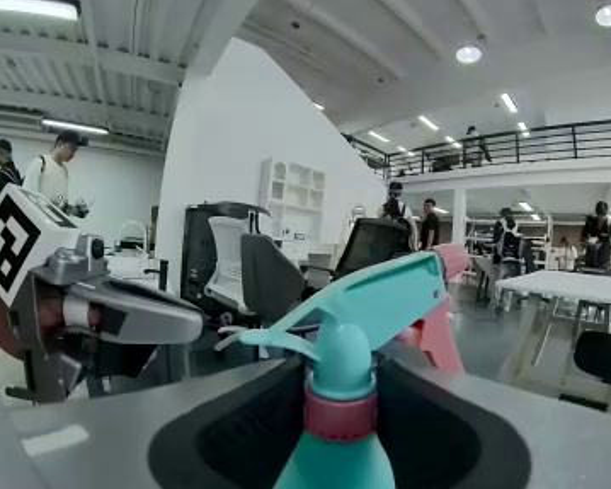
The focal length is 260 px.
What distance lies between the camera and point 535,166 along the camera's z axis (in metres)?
3.552

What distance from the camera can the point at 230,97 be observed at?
3105mm

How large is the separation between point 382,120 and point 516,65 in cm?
370.4

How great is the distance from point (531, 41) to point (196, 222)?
23.298 ft

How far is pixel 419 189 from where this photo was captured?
5657mm

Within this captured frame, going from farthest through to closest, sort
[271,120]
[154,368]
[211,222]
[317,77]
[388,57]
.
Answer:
[317,77], [388,57], [271,120], [211,222], [154,368]

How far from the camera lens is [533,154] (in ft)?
12.052

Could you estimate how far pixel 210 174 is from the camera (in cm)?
307.4

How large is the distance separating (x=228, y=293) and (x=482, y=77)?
22.237 feet

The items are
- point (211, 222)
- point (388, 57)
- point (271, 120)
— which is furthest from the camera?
point (388, 57)

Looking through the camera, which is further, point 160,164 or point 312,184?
point 160,164

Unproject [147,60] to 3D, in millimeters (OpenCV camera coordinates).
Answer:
(-1752, -1924, 2227)

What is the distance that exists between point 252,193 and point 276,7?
167.66 inches

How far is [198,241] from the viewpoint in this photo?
2.153 m

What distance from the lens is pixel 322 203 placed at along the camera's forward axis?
13.012 ft

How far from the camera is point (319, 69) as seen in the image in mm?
6120

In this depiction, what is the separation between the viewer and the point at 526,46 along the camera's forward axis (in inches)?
134.57

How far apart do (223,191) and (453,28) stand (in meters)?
5.748

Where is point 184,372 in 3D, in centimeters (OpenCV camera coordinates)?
(-70.5, 72.5, 135.7)

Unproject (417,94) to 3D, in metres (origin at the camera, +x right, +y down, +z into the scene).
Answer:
(2.828, -3.923, 5.683)

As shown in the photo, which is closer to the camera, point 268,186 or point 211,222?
point 211,222

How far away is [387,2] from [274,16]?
2373 millimetres

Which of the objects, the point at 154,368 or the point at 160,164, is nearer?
the point at 154,368
